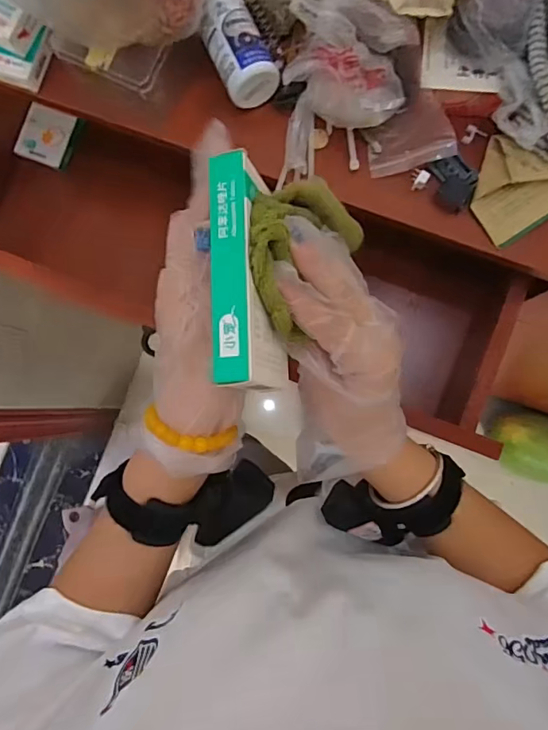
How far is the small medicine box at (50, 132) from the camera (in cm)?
62.3
